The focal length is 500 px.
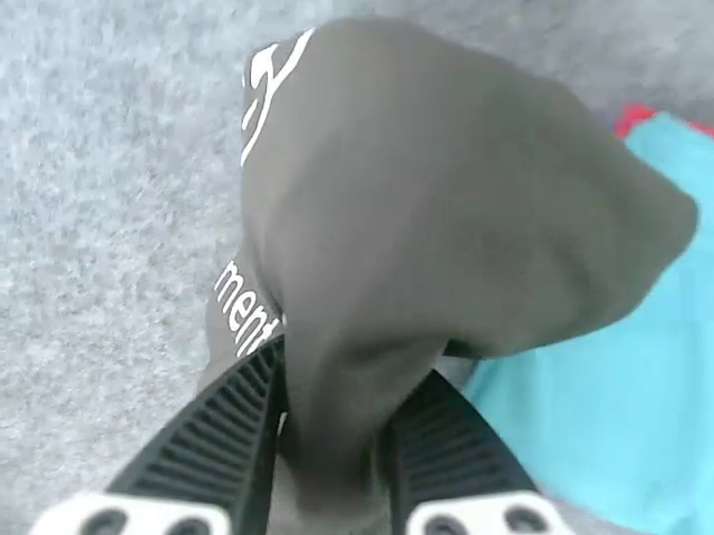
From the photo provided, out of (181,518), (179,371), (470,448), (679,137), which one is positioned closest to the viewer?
(181,518)

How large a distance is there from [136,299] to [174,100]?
0.342 feet

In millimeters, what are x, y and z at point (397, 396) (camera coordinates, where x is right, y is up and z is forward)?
(6, -26, 100)

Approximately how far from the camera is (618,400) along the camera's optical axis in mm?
247

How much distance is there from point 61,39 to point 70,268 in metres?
0.116

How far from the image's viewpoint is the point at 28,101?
10.05 inches

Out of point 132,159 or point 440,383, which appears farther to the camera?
point 132,159

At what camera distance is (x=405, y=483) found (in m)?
0.084

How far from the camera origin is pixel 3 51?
0.253 metres

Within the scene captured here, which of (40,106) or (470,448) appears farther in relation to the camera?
(40,106)

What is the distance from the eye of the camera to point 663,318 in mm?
246

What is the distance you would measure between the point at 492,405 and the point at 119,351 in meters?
0.195

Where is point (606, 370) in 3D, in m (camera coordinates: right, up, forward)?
(0.116, -0.050, 0.247)

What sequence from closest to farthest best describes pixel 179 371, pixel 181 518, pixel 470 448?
pixel 181 518 → pixel 470 448 → pixel 179 371

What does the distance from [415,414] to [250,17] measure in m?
0.227

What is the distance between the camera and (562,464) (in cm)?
24.7

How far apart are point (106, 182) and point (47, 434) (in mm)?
139

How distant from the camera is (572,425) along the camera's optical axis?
0.809 feet

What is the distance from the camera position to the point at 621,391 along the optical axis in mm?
247

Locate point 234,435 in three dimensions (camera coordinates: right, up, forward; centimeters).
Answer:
(-2.5, -3.1, 9.3)

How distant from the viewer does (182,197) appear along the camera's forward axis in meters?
0.260

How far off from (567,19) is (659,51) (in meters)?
0.050
